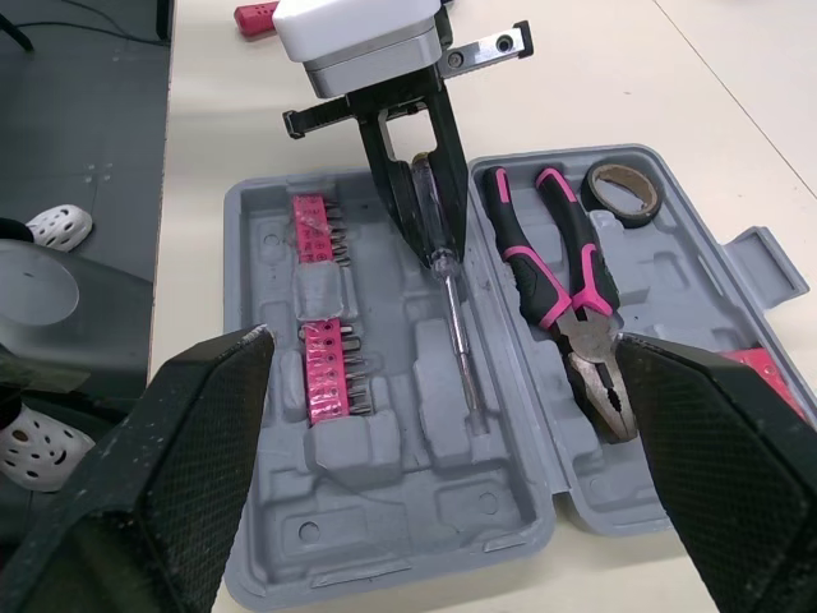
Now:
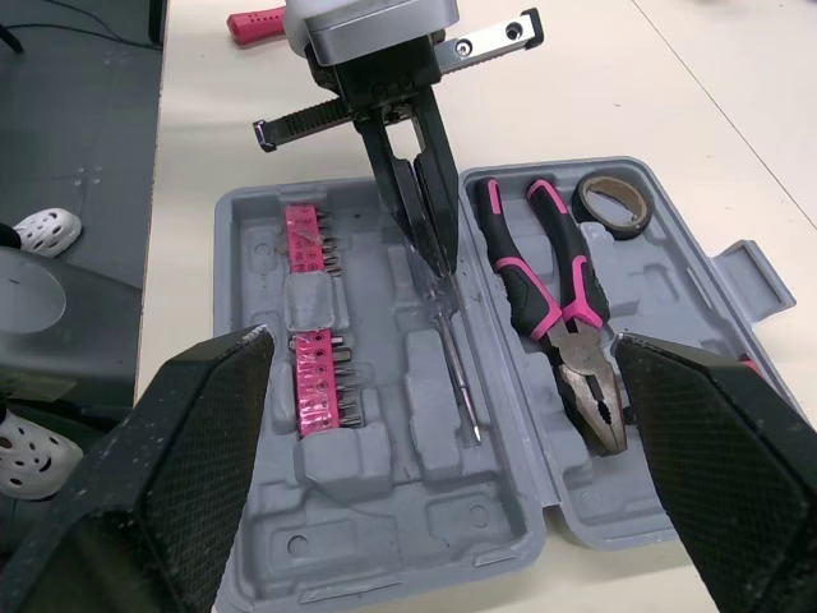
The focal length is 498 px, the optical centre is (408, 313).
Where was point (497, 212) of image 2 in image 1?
[505, 201]
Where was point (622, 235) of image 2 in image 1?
[632, 223]
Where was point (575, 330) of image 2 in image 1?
[584, 318]
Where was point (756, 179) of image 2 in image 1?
[768, 166]
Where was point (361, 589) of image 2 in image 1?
[372, 574]
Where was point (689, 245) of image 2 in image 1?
[701, 233]
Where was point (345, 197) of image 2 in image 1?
[353, 187]
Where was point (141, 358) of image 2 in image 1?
[152, 350]
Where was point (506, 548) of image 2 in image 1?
[515, 534]
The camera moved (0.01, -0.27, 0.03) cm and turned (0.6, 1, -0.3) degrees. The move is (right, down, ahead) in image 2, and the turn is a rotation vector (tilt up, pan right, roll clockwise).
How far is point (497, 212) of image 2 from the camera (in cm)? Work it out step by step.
In image 1: (505, 201)
Lens distortion: small
Corrected for the turn = (505, 201) rotated by (-0.6, -1, 0.3) degrees = (496, 207)
Parallax in y = 207 - 212 = -5 px, too small to triangulate
Depth: about 25.7 cm
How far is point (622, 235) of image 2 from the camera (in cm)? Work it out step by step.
In image 1: (632, 223)
Lens distortion: small
Corrected for the turn = (632, 223) rotated by (-0.6, -1, 0.3) degrees = (622, 230)
Parallax in y = 230 - 235 = -5 px, too small to triangulate
Depth: about 27.1 cm
